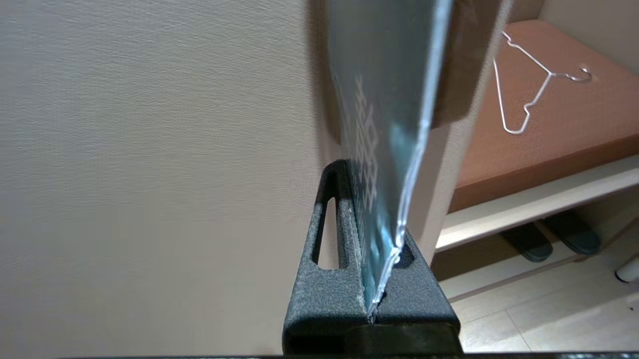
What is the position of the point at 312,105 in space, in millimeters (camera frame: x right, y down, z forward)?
(-4, -39, 165)

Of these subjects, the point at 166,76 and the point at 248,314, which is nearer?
the point at 166,76

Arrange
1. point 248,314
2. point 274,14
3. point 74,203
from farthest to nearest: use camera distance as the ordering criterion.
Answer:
point 248,314, point 74,203, point 274,14

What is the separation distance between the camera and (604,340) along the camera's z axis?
0.84m

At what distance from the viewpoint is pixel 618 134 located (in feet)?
1.95

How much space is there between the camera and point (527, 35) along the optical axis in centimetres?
81.5

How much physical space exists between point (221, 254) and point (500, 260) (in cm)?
92.9

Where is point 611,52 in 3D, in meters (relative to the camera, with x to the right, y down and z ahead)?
(0.661, -0.296, 0.727)

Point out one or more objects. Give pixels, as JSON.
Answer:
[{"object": "sign", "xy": [384, 164]}]

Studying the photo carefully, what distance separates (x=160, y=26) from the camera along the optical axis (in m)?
0.12

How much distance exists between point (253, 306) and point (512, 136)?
56.1 cm

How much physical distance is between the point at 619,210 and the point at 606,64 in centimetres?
37.3

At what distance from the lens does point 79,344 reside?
262mm

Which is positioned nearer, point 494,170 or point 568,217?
point 494,170

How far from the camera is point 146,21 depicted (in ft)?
0.39

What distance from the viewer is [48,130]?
0.446 feet

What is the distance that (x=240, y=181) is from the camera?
0.19 metres

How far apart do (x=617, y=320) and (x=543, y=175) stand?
0.59 metres
